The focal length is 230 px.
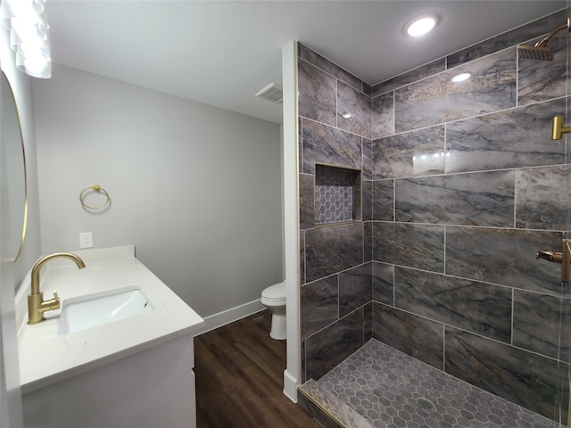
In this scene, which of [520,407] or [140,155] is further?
[140,155]

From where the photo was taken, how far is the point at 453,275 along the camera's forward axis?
64.5 inches

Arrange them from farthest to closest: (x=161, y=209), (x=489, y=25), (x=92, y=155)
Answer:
(x=161, y=209) > (x=92, y=155) > (x=489, y=25)

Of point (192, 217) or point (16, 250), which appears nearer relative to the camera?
point (16, 250)

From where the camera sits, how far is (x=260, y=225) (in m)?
2.84

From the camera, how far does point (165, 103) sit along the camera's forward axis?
2.09 m

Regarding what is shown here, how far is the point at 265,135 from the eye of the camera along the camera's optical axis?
2.84 metres

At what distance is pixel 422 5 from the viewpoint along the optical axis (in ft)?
3.93

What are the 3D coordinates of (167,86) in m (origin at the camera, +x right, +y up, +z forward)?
(-1.01, 1.10, 1.97)

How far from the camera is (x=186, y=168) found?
7.32 ft

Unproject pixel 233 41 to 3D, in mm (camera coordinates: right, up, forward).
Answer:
(-326, 1079, 1436)

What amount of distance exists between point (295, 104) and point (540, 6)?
138 cm

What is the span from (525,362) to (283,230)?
2329 mm

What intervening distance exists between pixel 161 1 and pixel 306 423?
8.05ft

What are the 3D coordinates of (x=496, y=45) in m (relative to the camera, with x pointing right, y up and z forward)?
(1.32, 1.05, 1.44)

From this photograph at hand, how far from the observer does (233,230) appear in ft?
8.49

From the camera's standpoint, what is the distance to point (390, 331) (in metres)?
1.98

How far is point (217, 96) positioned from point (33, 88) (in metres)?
1.26

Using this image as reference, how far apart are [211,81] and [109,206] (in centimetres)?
132

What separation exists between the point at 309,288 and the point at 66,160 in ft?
6.48

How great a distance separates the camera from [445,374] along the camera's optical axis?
1673 mm

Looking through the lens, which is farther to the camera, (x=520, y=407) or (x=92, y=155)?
(x=92, y=155)

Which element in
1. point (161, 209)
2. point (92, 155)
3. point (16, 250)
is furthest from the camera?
point (161, 209)
